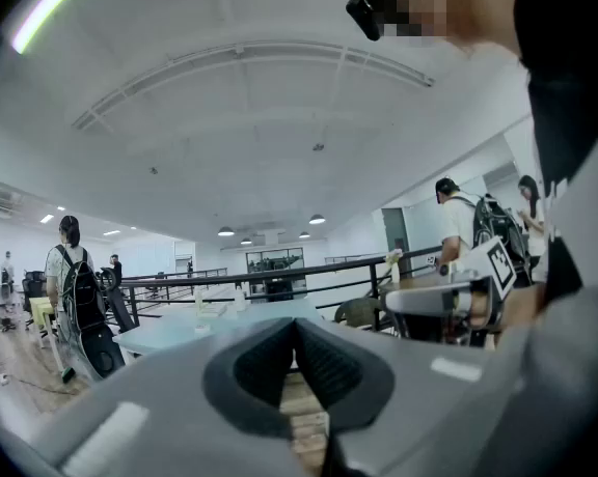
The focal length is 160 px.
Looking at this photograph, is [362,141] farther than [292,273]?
Yes

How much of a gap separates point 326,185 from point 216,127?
346.8cm

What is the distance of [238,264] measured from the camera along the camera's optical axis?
8012 millimetres

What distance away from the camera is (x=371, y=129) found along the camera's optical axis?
2.737 meters

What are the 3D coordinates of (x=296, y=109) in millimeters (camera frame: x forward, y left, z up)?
(2276, 20, 2248)

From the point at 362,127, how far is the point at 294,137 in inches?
56.03

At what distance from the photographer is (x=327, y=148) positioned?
3307mm

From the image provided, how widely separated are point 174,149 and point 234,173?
1.560m

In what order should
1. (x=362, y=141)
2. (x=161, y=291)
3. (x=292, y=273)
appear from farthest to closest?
(x=161, y=291), (x=362, y=141), (x=292, y=273)

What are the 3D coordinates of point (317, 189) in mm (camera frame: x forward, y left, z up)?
(4984, -600, 1613)

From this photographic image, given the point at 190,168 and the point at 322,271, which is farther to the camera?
the point at 190,168

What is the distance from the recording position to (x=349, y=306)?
1302 millimetres

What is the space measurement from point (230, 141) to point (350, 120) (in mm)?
2405

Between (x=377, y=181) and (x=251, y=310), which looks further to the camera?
(x=377, y=181)

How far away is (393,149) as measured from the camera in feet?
9.262

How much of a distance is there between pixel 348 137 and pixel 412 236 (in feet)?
12.142

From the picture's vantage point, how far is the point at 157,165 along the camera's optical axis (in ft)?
8.813

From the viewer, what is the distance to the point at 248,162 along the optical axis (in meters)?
3.452

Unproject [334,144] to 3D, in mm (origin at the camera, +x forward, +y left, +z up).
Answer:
(3179, -815, 2101)

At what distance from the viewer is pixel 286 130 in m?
2.716

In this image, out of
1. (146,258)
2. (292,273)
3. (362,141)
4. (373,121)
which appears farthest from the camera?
(146,258)

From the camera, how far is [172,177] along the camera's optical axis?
3.286 meters

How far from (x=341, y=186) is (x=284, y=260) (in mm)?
5076
